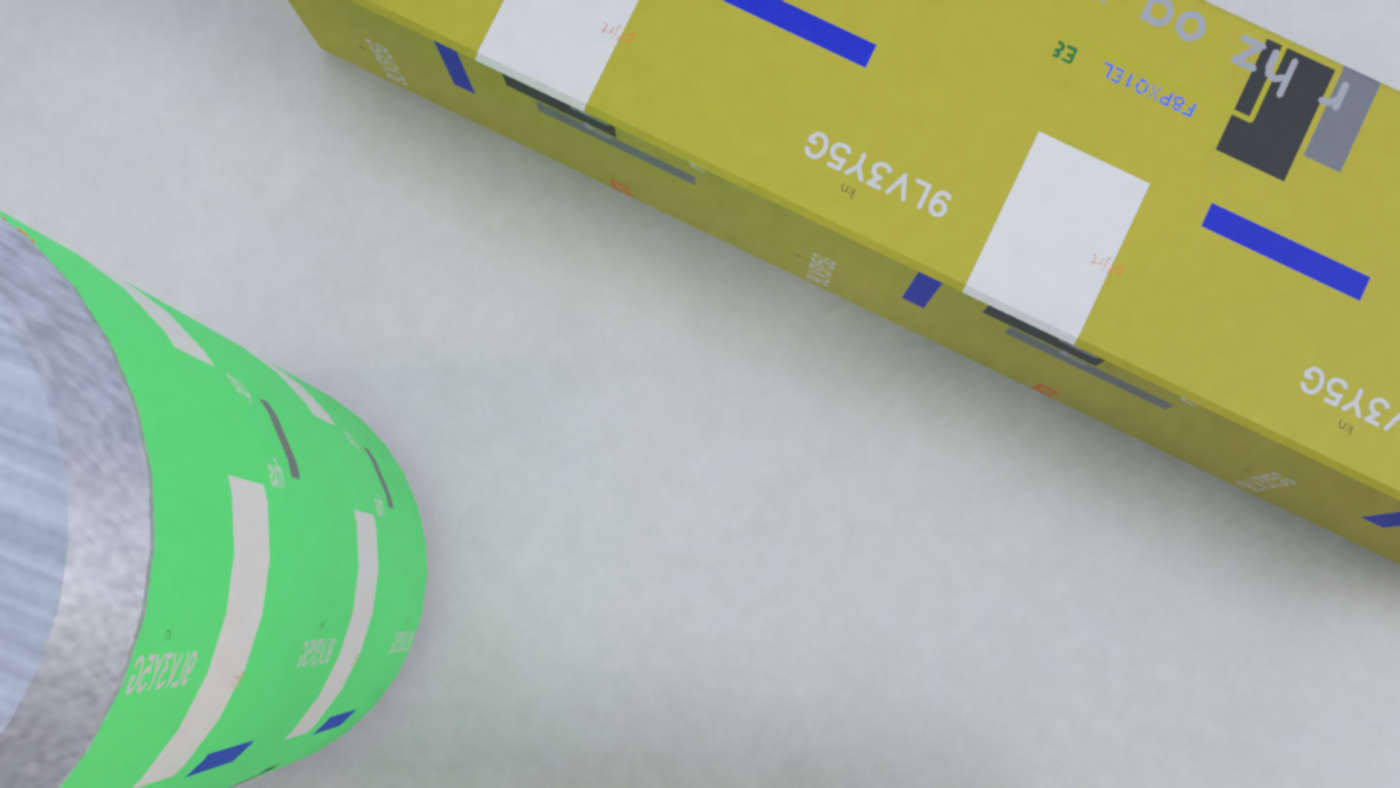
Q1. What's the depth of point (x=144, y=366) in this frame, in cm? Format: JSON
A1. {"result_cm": 13.2}

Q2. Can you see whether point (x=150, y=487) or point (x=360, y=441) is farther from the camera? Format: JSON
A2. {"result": "point (x=360, y=441)"}

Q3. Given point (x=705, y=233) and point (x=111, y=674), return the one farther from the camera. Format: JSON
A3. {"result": "point (x=705, y=233)"}

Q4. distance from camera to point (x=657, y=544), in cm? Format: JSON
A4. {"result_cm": 25.3}

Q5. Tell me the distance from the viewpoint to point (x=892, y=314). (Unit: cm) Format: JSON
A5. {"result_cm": 25.1}

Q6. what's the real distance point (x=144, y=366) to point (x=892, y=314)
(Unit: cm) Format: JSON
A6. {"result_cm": 13.5}

